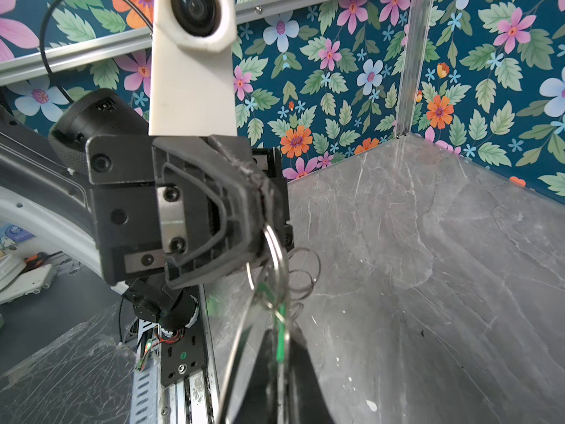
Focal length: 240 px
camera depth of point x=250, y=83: 575 millimeters
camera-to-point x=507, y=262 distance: 415 millimeters
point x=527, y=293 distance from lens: 375 millimeters
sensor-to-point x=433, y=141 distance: 731 millimeters
